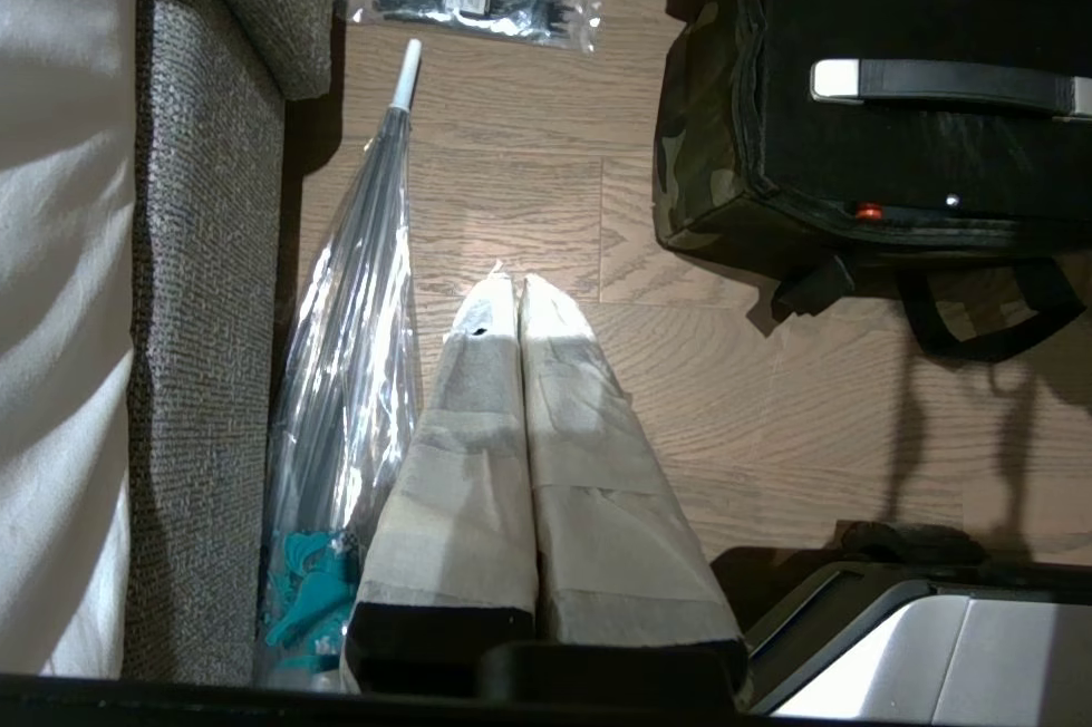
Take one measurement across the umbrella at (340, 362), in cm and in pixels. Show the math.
Actual span ≈ 11.1 cm
Edges: (289, 351), (419, 379)
Span in the image = √((419 - 289)² + (379 - 351)²) = 133 px
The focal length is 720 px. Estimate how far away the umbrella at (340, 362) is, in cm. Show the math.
Distance from the camera = focal length · actual span / span in the image = 720 · 11.1 / 133 = 60.1 cm
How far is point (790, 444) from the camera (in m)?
0.63
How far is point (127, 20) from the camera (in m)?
0.30
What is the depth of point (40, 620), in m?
0.24
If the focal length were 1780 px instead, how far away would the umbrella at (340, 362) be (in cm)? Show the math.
Distance from the camera = focal length · actual span / span in the image = 1780 · 11.1 / 133 = 148.6 cm
